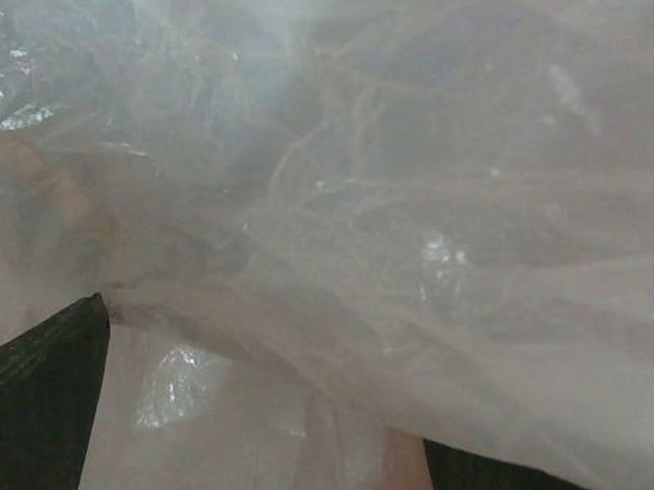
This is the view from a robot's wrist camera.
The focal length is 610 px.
Please tell me the depth of the point at [579, 425] as seen from the camera. A rough figure will do. Answer in a sentence. The camera is separated from the point at [579, 425] by 77 mm.
Given 200 mm, is the point at [14, 175] nearer the camera than that? Answer yes or no. Yes
Is it the point at [34, 369] or the point at [225, 433] that's closer to the camera? Answer in a sentence. In the comparison between the point at [34, 369] and the point at [225, 433], the closer to the camera is the point at [34, 369].
Camera distance of the point at [211, 392]? A rough figure will do. Answer in a sentence. The estimated depth of the point at [211, 392] from the camera is 144 mm.
does the point at [92, 391] exceed 200 mm in distance from the camera
Answer yes or no. No
